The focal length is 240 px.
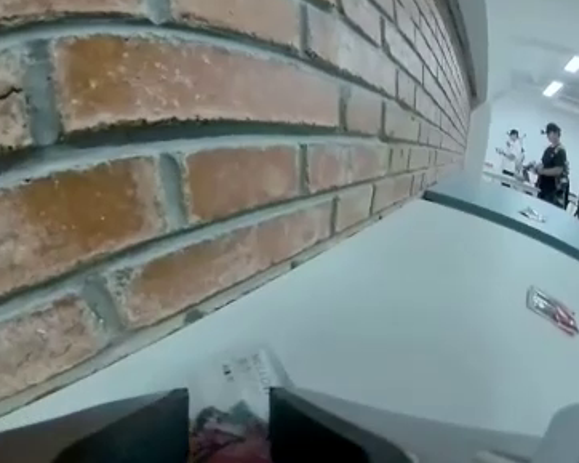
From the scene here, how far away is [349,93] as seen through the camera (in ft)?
0.802

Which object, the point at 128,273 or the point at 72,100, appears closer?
the point at 72,100

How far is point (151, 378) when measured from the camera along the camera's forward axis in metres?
0.102

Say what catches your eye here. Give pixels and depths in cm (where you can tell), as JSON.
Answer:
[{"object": "brick wall", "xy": [40, 109], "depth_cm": 6.1}, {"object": "small red-and-white foil packet", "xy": [229, 454]}]

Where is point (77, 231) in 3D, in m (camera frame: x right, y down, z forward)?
(-0.096, -0.004, 0.084)

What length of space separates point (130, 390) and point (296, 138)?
0.211 metres

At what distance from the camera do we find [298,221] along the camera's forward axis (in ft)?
0.747

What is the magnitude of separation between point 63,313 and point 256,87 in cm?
17.7

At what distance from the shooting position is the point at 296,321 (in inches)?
6.55

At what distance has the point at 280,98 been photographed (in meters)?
0.170

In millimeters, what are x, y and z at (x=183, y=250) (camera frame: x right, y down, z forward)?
(-64, 10, 136)

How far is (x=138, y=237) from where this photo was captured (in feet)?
0.362

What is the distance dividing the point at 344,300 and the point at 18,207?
0.217m

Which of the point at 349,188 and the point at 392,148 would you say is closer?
the point at 349,188

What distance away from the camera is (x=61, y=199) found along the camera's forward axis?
0.076m

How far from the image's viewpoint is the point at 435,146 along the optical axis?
696 mm

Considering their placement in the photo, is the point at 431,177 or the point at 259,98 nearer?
the point at 259,98

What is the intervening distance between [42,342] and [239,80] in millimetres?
187
